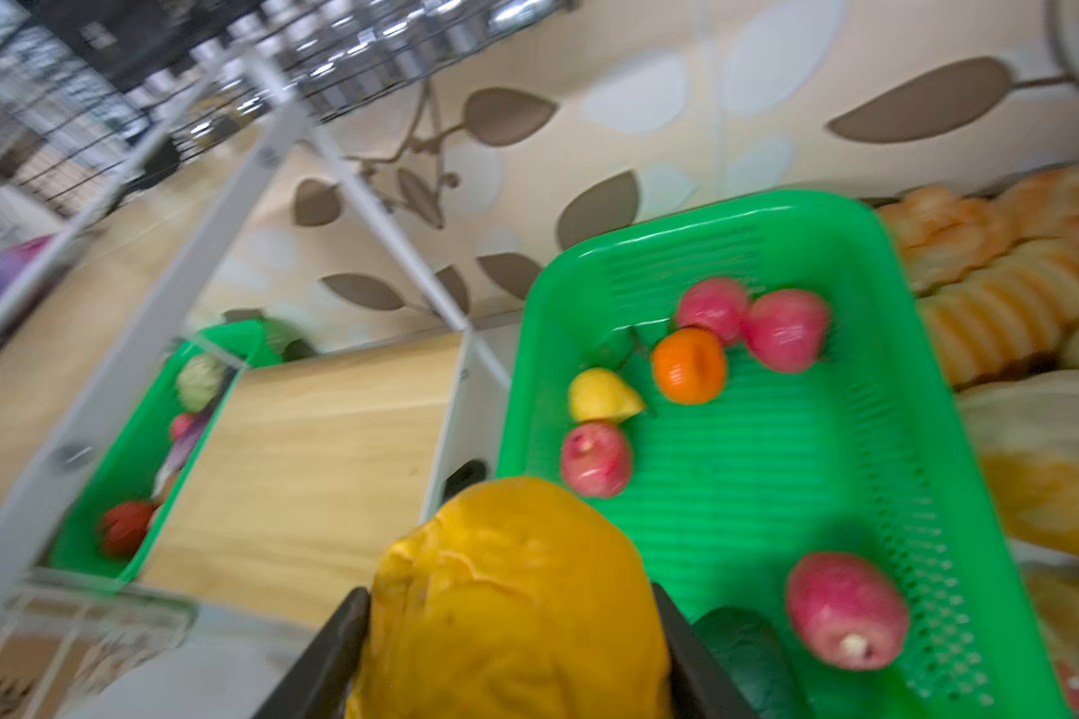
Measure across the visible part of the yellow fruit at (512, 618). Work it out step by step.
Actual size ≈ 5.0 cm
Opposite edges: (370, 618), (659, 618)
Size in pixels = 659 - 370 = 289 px
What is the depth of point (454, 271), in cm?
54.2
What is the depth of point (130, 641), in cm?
51.1
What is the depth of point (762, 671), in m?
0.226
